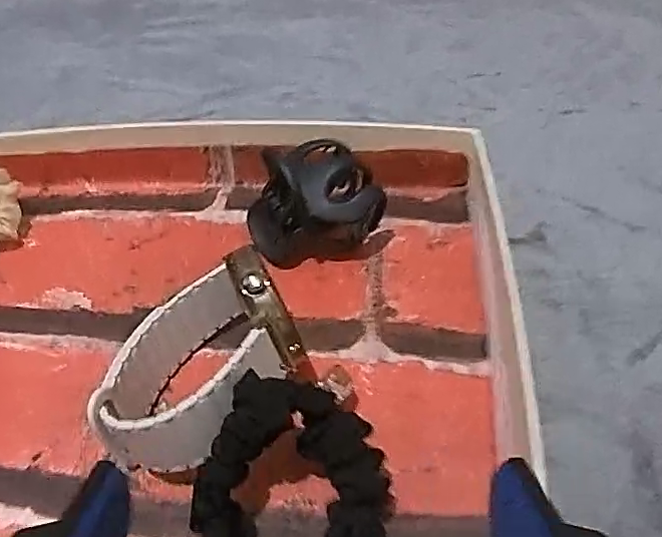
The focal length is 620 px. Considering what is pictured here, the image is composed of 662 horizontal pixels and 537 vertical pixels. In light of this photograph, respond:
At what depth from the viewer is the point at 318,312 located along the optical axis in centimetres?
23.1

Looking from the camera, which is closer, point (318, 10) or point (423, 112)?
point (423, 112)

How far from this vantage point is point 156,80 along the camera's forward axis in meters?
0.40

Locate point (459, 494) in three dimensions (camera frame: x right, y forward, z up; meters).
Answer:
(0.039, 0.173, -0.066)

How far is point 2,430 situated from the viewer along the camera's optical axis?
0.19 meters

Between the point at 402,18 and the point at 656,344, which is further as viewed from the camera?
the point at 402,18

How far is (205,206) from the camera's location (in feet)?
0.93

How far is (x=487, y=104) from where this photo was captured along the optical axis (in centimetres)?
36.8

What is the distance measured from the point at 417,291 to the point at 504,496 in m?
0.14

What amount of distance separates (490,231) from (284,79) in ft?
0.71

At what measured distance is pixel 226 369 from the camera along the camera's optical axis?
0.17 meters

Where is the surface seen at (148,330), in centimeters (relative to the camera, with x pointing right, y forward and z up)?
(-6.1, 20.0, -2.0)

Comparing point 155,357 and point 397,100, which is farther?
point 397,100

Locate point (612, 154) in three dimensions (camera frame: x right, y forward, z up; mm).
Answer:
(160, 325, 67)

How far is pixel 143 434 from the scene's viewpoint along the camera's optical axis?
0.522ft

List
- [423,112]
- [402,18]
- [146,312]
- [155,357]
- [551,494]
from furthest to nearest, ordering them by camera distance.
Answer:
1. [402,18]
2. [423,112]
3. [146,312]
4. [155,357]
5. [551,494]

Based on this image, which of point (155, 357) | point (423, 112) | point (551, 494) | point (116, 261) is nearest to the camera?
point (551, 494)

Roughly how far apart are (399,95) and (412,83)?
0.02 metres

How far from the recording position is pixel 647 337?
22.1cm

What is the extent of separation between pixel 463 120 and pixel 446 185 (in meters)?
0.09

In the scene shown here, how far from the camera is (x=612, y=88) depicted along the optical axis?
1.291 ft

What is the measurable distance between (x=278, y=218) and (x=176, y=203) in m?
0.07
